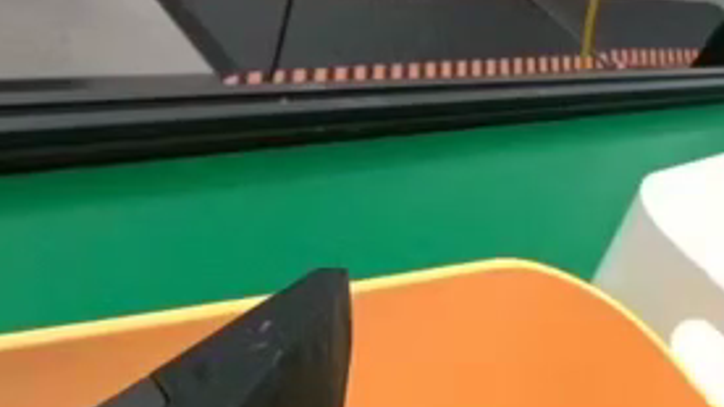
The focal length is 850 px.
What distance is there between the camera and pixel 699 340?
0.771 feet

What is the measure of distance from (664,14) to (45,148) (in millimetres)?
3593

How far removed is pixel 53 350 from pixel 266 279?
0.146m

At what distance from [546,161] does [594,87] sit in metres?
0.079

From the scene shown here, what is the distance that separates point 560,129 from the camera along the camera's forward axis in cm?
45.1

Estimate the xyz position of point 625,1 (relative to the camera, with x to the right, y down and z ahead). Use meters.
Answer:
(1.109, -0.848, 3.440)

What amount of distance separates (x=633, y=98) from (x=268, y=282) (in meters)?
0.297

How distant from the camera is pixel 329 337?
9.3cm

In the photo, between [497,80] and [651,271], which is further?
[497,80]

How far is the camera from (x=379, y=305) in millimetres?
185

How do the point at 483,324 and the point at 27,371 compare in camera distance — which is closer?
the point at 27,371

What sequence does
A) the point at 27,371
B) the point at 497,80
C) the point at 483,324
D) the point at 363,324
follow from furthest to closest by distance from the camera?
the point at 497,80
the point at 483,324
the point at 363,324
the point at 27,371

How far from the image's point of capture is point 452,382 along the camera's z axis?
0.707 feet

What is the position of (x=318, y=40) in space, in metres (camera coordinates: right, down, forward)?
(-0.106, -0.428, 2.247)

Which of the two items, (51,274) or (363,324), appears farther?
(51,274)

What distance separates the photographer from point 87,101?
12.12 inches

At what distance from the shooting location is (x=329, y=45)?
2.239m

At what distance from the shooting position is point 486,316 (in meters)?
0.208

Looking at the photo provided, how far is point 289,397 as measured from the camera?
3.22 inches

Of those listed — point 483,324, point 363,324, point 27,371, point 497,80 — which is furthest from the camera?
point 497,80

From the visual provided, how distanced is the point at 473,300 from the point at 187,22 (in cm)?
200.9

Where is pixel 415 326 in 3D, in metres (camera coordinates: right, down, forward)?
(0.013, 0.028, 0.197)

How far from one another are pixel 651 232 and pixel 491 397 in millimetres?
70
